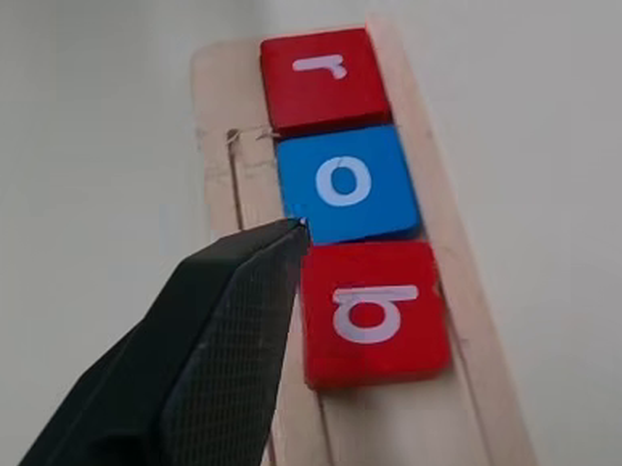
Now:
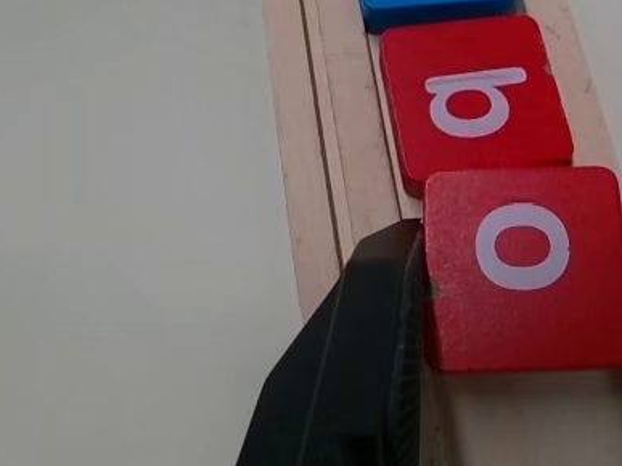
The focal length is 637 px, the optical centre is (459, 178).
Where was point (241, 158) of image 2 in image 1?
hidden
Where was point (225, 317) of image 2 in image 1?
out of view
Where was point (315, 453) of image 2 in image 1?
on the gripper
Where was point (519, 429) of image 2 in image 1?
out of view
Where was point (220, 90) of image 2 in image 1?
hidden
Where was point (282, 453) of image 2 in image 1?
on the gripper
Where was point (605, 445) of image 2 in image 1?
out of view
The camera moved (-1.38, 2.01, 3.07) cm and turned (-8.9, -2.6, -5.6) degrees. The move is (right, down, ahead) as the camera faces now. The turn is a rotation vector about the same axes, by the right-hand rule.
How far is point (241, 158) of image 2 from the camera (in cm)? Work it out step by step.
Match in image 1: hidden, so can't triangulate
Depth by eye ≈ 12.1 cm
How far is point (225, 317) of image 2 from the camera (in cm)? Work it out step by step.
Match in image 1: out of view, so can't triangulate
Depth by eye ≈ 11.3 cm
